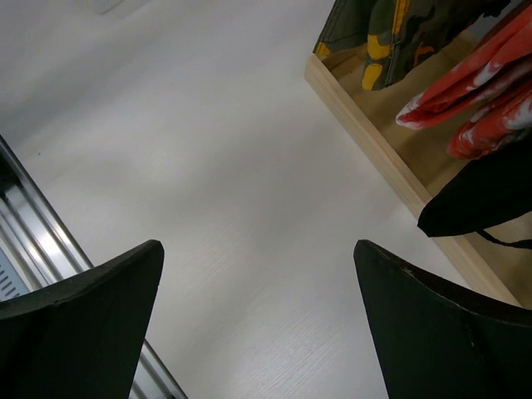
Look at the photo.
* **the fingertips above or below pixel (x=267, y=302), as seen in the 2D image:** above
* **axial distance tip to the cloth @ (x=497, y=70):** 0.139 meters
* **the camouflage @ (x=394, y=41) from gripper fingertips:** 0.289 meters
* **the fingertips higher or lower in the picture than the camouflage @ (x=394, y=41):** lower
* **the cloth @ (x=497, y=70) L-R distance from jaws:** 0.170 meters to the right
